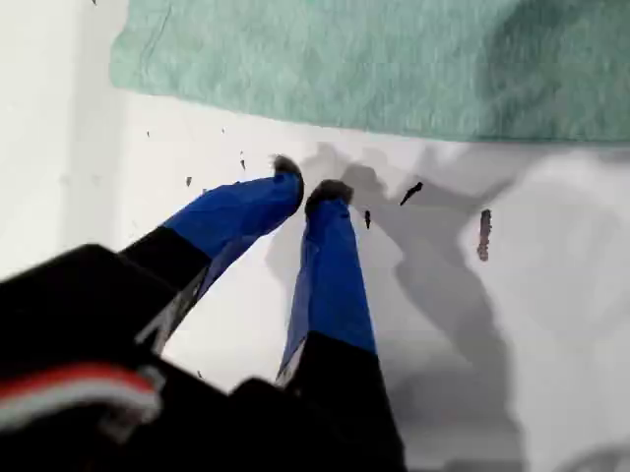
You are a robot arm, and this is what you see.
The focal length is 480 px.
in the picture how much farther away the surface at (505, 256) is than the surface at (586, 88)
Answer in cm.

That's about 2.4 cm.

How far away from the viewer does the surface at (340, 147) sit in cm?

Approximately 18.1 cm.

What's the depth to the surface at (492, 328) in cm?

The camera is 17.3 cm from the surface at (492, 328).

